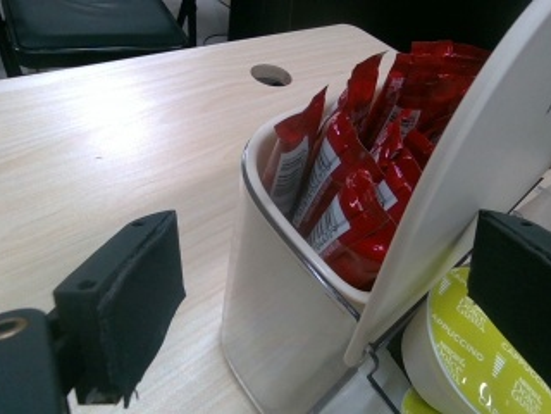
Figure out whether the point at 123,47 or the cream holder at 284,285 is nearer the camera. the cream holder at 284,285
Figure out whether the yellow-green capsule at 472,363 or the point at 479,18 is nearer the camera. the yellow-green capsule at 472,363
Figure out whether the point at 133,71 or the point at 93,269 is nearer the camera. the point at 93,269
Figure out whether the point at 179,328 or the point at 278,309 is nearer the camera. the point at 278,309
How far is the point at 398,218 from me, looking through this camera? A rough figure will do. 11 centimetres
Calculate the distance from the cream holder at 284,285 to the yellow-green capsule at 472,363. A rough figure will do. 6 centimetres
